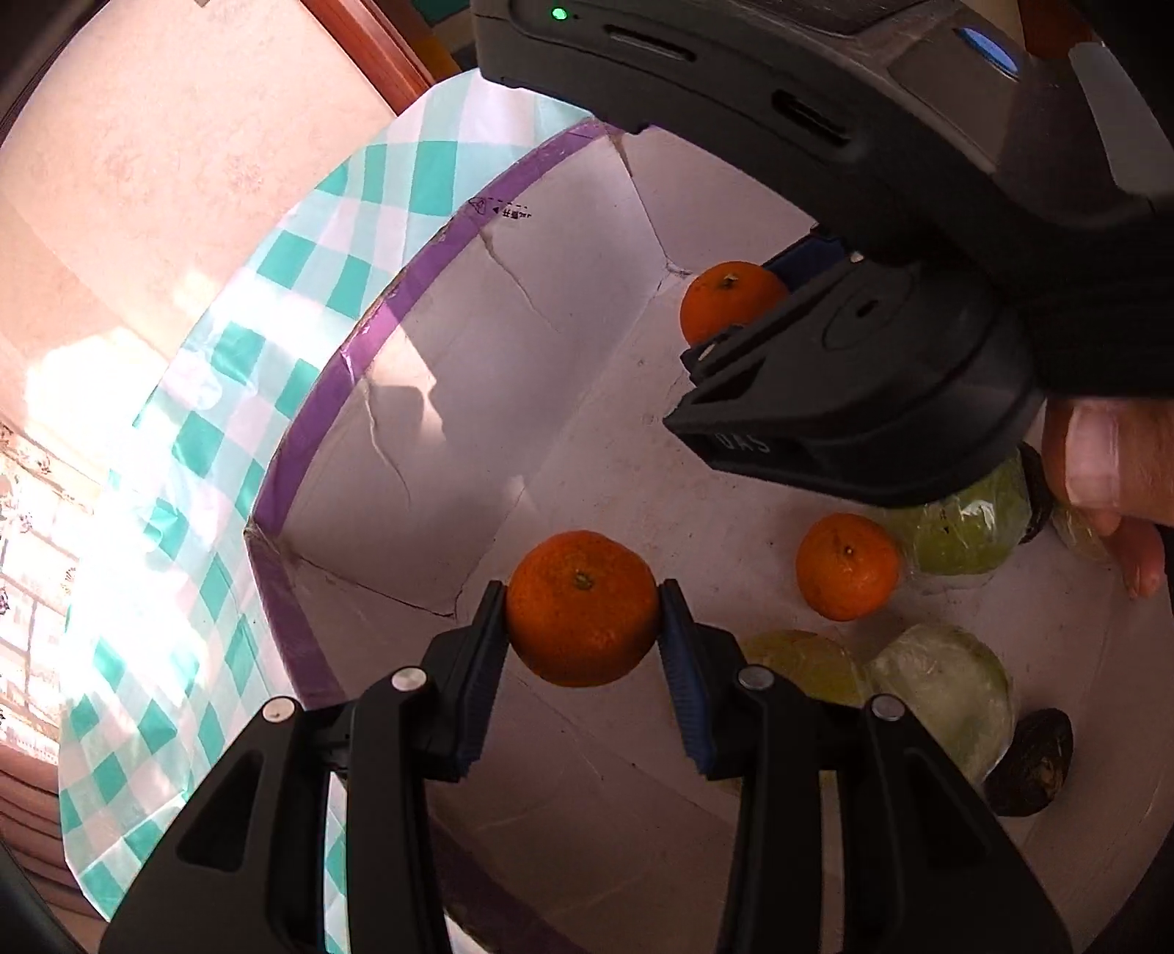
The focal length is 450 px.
Prompt: Can I get the width of the orange @ (x=580, y=597)?
[1] 4 cm [2] 8 cm
Response: [1] 4 cm

